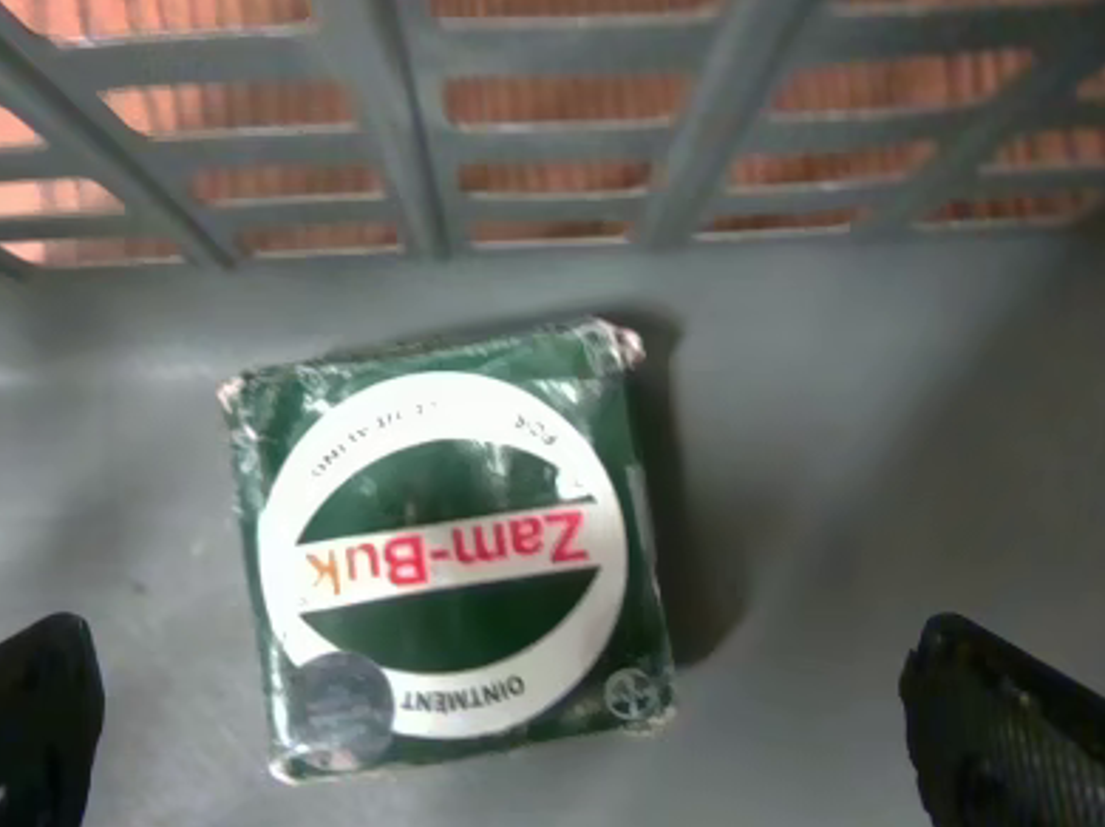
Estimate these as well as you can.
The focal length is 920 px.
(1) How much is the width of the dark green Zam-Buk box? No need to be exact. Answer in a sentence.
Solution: The width across the dark green Zam-Buk box works out to 62 millimeters.
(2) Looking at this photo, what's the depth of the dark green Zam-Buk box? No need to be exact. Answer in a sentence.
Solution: The image puts the dark green Zam-Buk box at a depth of 142 millimeters.
